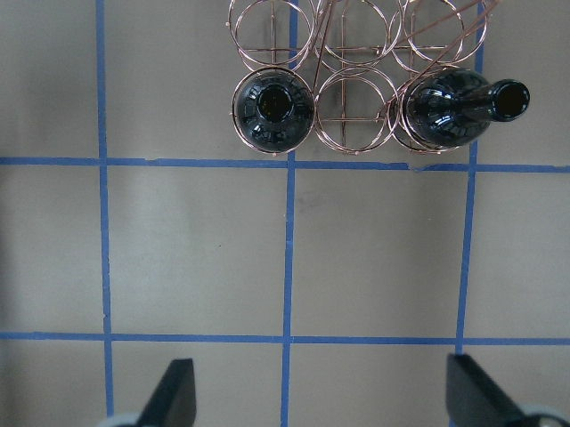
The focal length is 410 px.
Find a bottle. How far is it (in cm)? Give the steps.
Position in the image: (454, 104)
Opposite edges: (448, 70), (480, 133)
Apparent size = √((480 − 448)² + (133 − 70)²) = 71 px
True size ≈ 6.3 cm
Depth = focal length × true size / apparent size = 410 × 6.3 / 71 = 36.4 cm
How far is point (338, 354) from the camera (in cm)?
56.7
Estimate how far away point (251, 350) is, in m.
0.565
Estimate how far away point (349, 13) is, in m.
0.513
